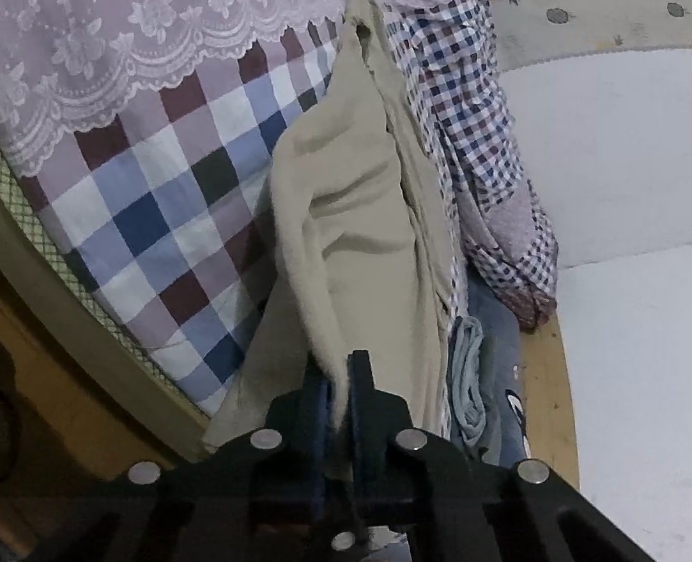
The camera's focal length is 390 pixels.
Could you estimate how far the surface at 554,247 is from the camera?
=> 146.9 cm
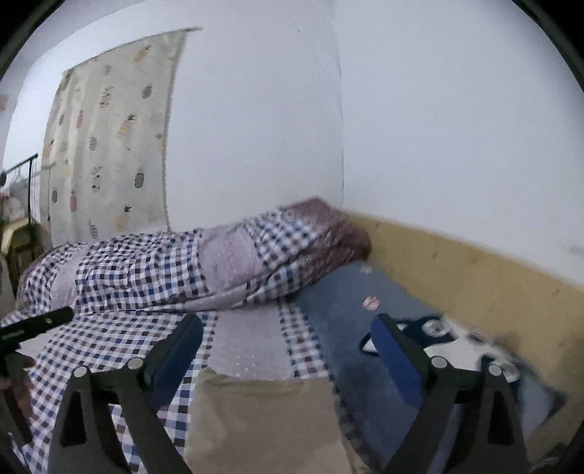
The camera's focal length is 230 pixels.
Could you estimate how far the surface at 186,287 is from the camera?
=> 76.5 cm
